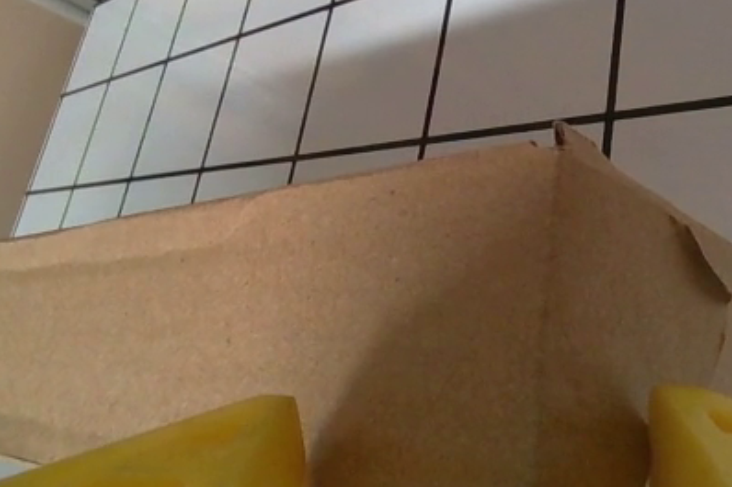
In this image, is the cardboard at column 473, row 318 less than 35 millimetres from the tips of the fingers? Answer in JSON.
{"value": true}
